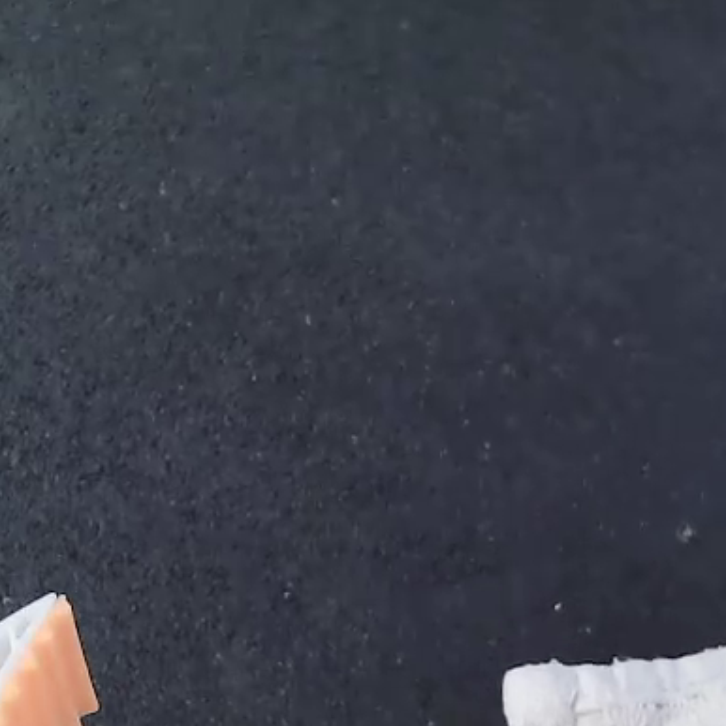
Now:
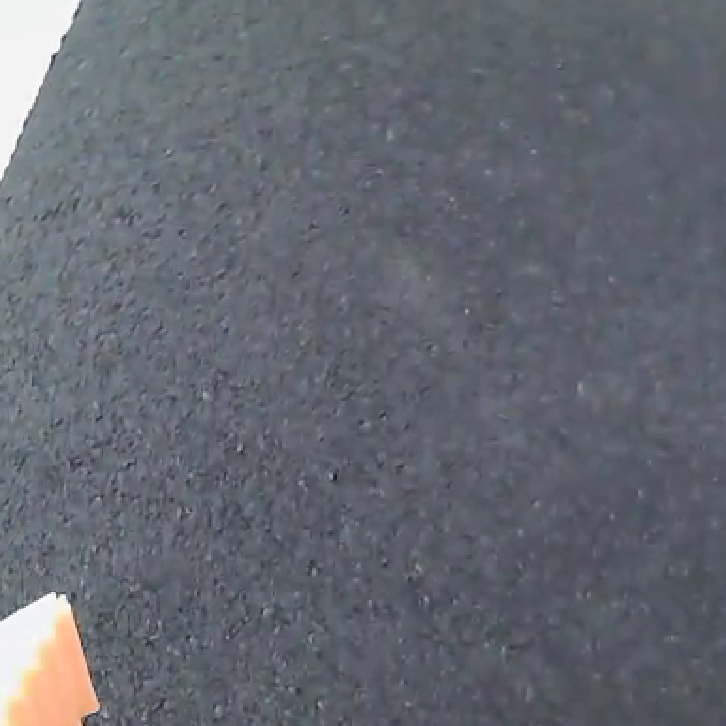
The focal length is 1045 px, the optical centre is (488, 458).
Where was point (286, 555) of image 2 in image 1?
out of view
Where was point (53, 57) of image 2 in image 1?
out of view
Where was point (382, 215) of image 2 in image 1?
out of view
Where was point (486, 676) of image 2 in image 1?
[57, 509]
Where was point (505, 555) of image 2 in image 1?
[75, 376]
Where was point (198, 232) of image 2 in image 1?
out of view
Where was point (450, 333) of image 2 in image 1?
[34, 150]
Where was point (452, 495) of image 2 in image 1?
[24, 318]
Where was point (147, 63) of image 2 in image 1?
out of view
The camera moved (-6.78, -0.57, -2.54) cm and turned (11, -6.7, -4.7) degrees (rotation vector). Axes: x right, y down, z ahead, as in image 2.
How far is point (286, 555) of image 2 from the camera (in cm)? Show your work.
Match in image 1: out of view, so can't triangulate
Depth by eye ~ 23.2 cm
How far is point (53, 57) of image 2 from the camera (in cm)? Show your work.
Match in image 1: out of view, so can't triangulate
Depth by eye ~ 28.6 cm
